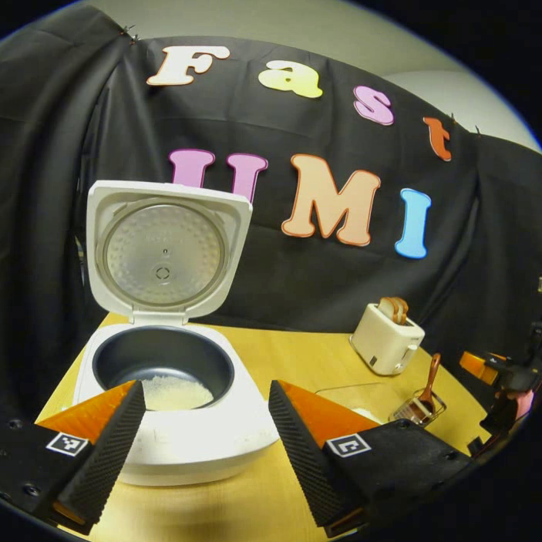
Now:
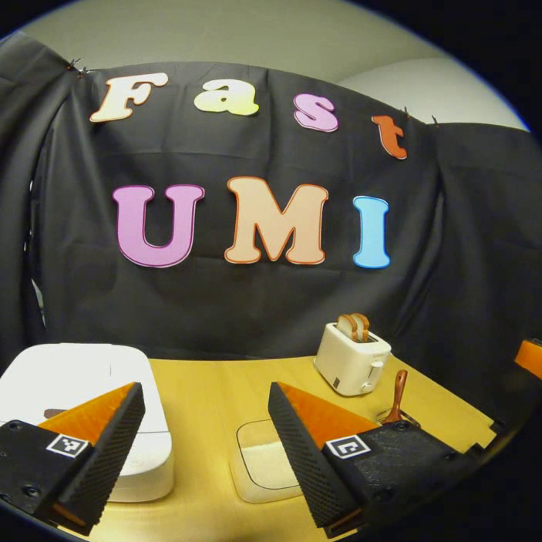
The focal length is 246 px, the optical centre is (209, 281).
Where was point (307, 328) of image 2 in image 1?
[348, 305]
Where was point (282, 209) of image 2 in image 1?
[339, 190]
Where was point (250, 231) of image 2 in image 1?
[307, 207]
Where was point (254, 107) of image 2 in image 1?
[318, 91]
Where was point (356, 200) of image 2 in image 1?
[403, 191]
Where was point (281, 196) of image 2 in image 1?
[339, 178]
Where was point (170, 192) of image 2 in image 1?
[231, 159]
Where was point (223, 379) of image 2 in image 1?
[272, 348]
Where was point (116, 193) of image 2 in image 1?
[173, 155]
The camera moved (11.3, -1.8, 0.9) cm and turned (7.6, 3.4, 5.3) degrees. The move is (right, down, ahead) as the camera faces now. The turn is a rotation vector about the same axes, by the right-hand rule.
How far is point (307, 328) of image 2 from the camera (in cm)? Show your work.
Same point in image 1: (348, 305)
Lens distortion: too large to triangulate
Depth by eye ≈ 76.9 cm
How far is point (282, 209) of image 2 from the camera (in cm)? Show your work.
Same point in image 1: (339, 190)
Lens distortion: too large to triangulate
Depth by eye ≈ 68.5 cm
